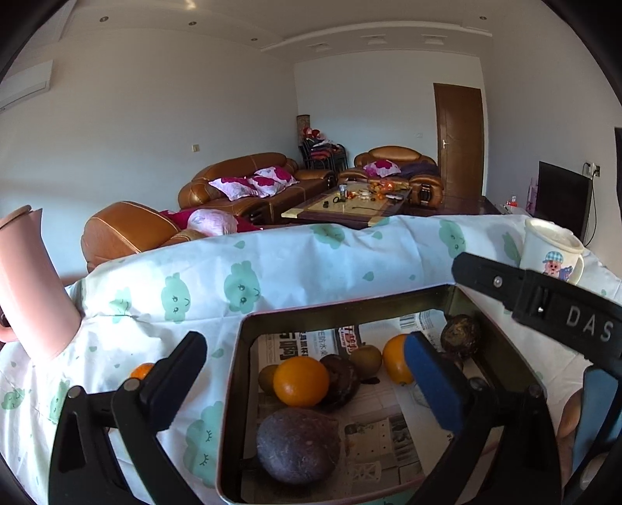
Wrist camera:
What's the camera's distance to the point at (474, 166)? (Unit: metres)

3.128 m.

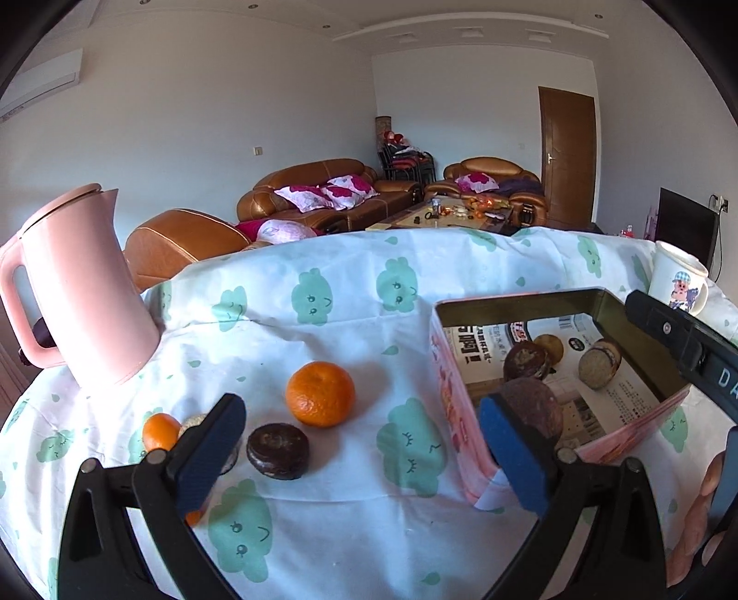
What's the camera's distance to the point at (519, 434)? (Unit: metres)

0.075 m.

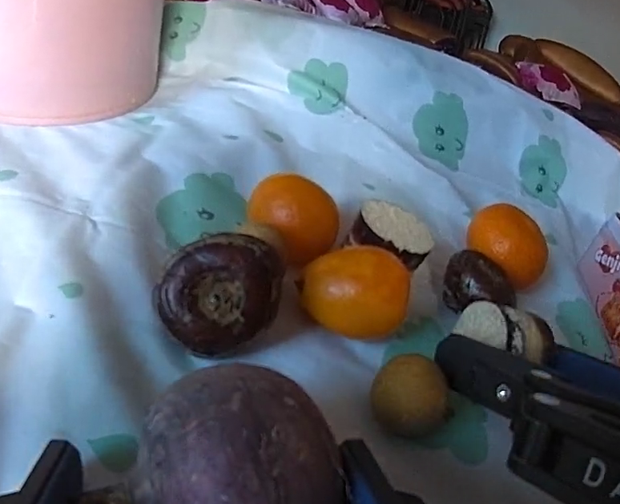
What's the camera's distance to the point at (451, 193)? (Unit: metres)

0.302 m.

